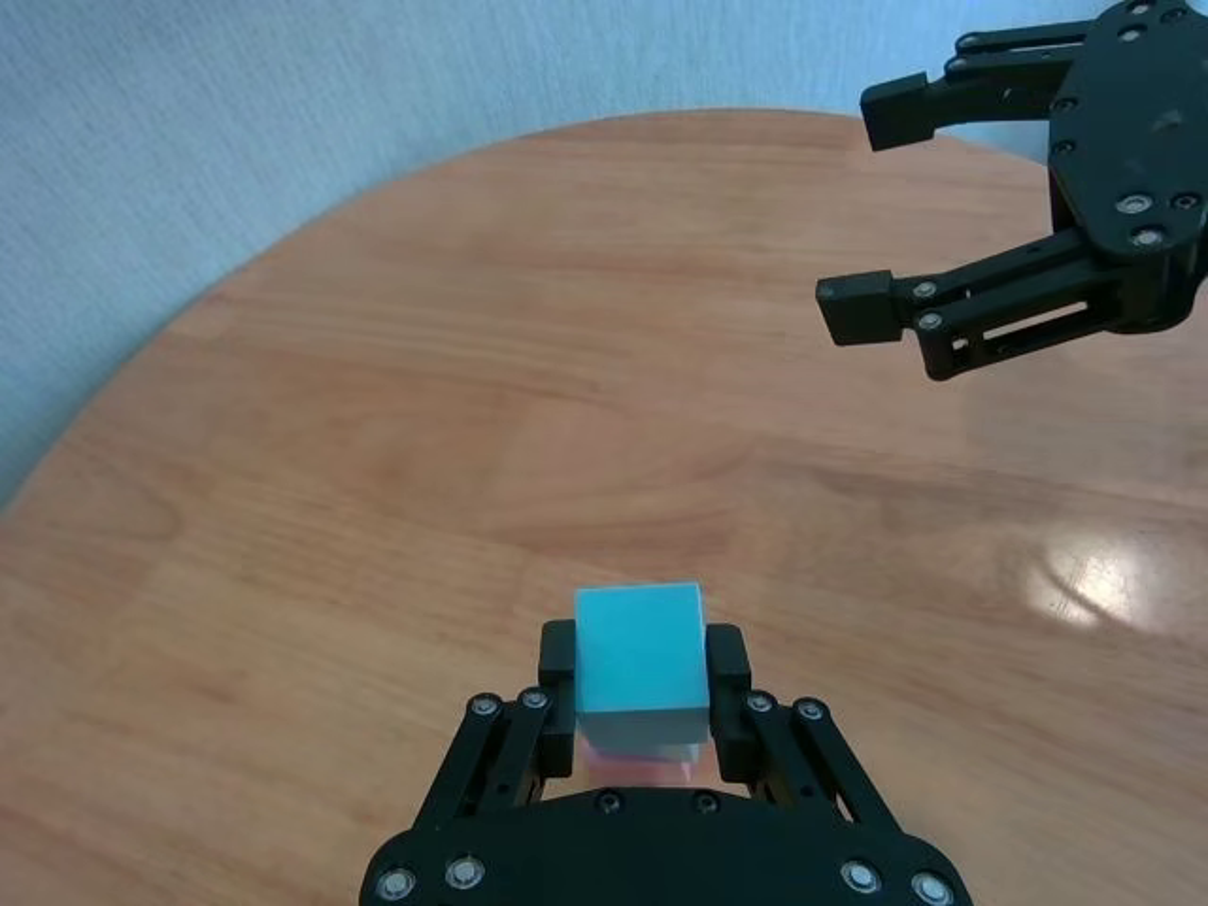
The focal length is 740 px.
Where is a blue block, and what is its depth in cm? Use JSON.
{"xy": [638, 633], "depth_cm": 16.7}
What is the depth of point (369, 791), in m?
0.253
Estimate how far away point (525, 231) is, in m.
0.413
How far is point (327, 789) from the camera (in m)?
0.256
